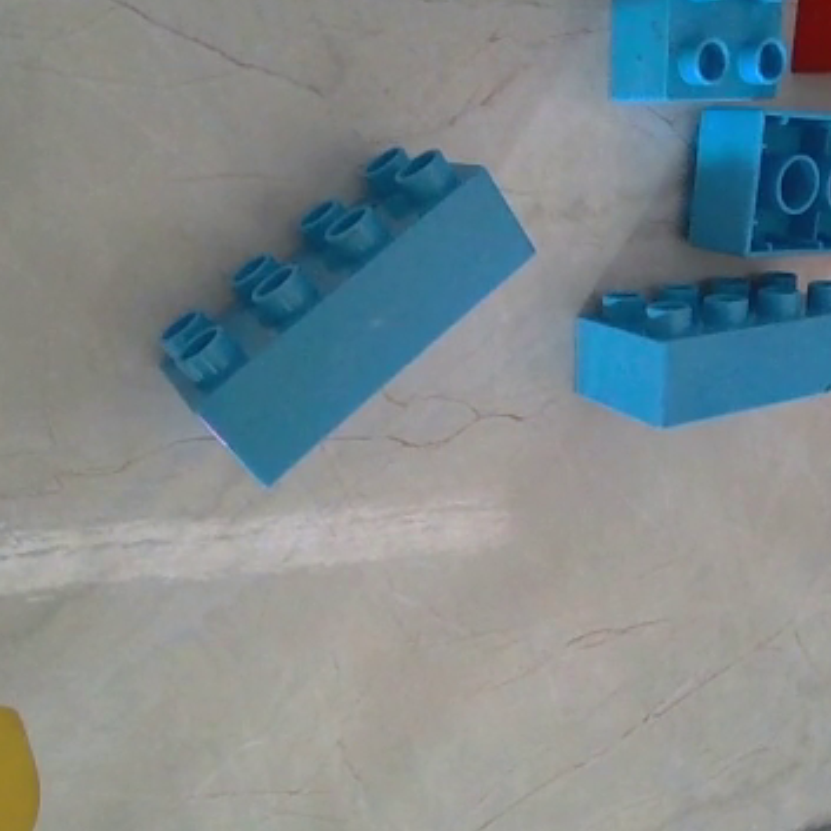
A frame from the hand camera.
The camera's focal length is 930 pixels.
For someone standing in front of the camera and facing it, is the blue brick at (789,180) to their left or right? left
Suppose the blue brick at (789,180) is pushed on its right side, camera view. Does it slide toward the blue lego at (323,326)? yes
